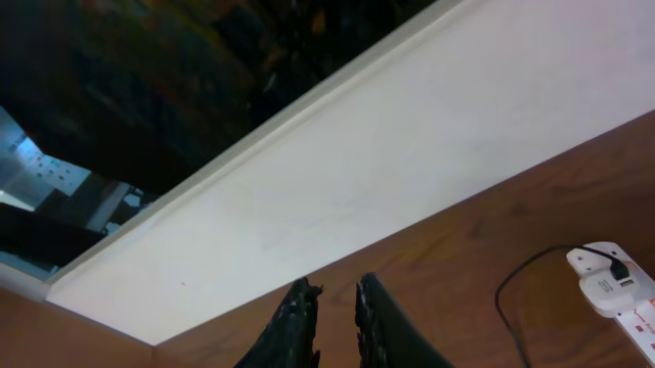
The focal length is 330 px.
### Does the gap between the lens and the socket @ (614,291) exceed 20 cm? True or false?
True

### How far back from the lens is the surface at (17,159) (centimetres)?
76.7 cm

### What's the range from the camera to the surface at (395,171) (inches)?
26.0 in

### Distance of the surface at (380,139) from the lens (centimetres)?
61.3 cm

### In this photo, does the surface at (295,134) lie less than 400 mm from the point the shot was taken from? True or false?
False

